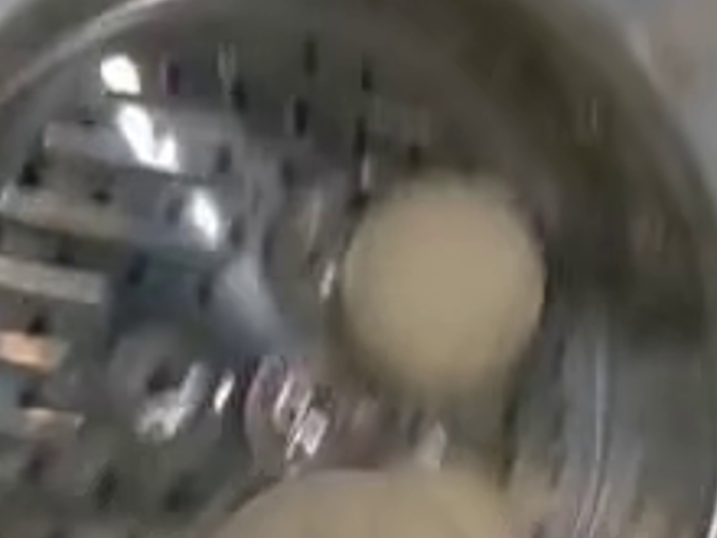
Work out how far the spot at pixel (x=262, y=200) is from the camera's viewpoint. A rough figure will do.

15 inches

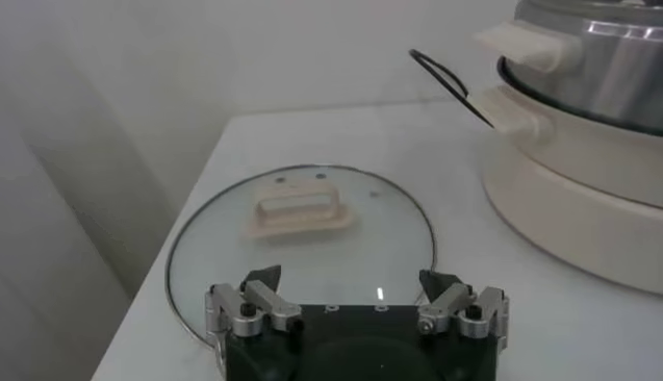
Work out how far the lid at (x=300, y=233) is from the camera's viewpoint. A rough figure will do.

15 inches

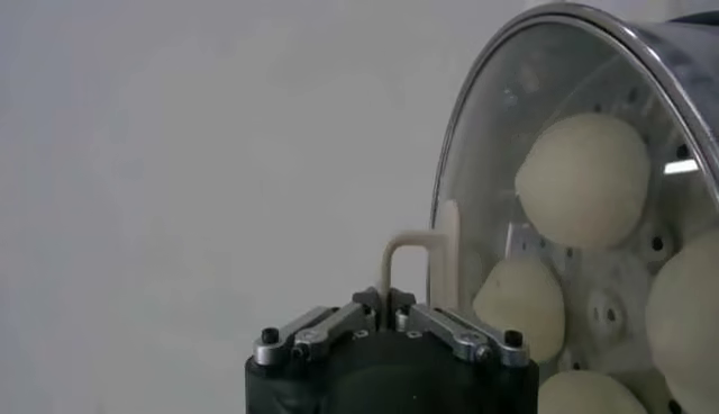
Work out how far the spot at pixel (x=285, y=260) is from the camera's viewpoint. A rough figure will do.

19 inches

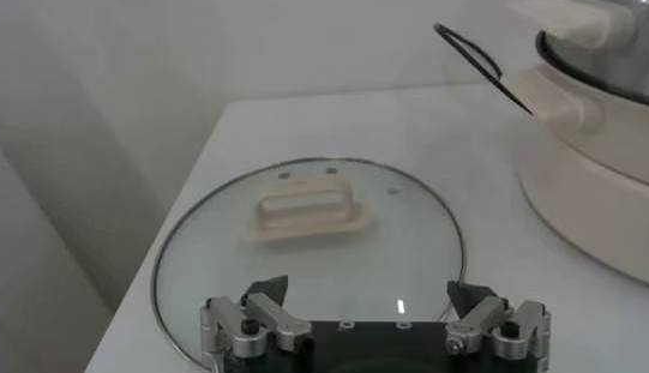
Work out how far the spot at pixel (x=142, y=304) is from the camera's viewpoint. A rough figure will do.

14 inches

